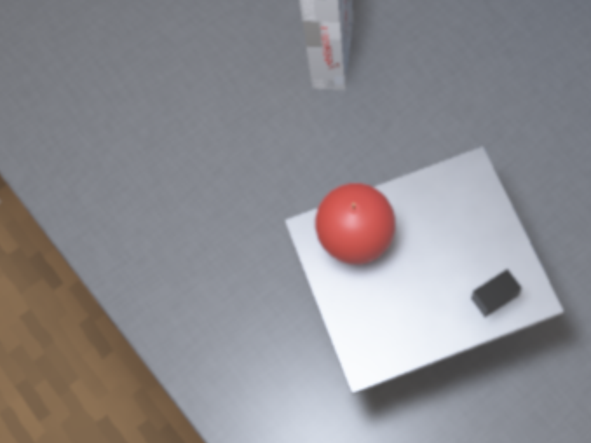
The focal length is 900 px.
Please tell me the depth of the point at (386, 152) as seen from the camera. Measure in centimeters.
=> 104.1
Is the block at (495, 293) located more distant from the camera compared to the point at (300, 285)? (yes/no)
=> no
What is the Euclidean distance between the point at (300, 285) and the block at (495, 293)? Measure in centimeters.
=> 24.0
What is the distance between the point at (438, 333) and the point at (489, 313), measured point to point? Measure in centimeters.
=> 5.1
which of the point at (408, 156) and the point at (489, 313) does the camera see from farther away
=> point at (408, 156)
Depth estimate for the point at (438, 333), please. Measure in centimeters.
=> 84.5
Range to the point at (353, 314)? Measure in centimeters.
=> 86.1
